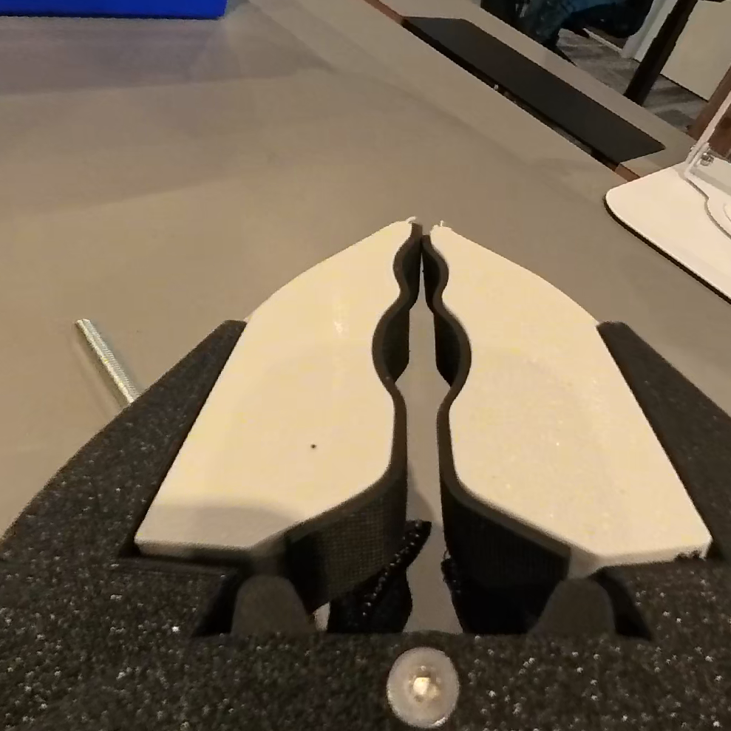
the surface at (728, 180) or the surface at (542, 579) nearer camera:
the surface at (542, 579)
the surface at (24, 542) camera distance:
7 cm
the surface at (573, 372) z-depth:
8 cm
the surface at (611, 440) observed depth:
7 cm
